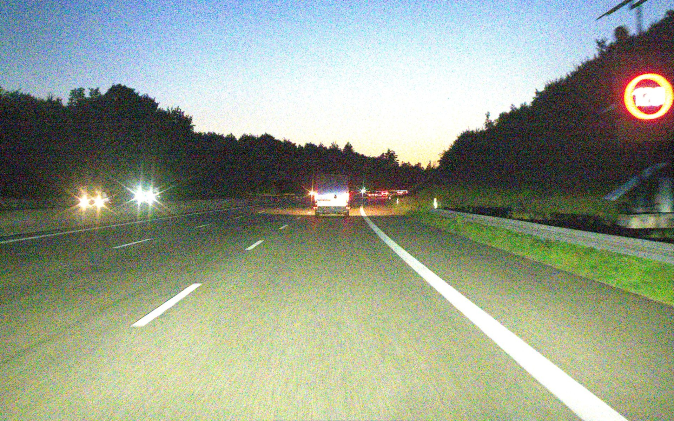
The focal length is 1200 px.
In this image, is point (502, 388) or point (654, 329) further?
point (654, 329)

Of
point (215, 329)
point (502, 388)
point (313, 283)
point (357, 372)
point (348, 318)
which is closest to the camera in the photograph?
point (502, 388)

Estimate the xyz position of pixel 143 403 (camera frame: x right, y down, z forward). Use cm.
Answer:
(-136, 140, 856)

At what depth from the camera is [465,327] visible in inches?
538

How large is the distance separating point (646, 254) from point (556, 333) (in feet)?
25.3

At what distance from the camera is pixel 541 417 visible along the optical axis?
8202 millimetres

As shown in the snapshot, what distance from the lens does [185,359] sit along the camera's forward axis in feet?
35.7

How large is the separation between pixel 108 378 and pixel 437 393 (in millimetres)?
2641

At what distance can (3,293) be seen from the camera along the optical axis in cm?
1755

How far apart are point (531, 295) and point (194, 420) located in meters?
10.7

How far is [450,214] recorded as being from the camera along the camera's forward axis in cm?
5741

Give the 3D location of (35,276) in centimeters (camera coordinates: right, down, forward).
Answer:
(-512, 120, 2061)

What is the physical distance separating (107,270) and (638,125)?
11.8 metres

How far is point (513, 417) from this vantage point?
26.9 feet

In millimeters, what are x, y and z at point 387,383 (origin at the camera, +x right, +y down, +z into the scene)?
(420, 1401, 9582)

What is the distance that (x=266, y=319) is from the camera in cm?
1428

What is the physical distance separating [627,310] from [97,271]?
1028 cm

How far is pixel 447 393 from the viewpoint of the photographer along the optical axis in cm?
916

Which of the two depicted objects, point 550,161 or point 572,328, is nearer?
point 572,328

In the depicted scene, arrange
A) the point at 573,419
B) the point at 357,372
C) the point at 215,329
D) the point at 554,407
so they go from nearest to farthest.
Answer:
the point at 573,419
the point at 554,407
the point at 357,372
the point at 215,329

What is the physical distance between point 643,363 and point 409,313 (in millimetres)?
4704

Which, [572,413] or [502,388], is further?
[502,388]

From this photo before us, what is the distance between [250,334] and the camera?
508 inches
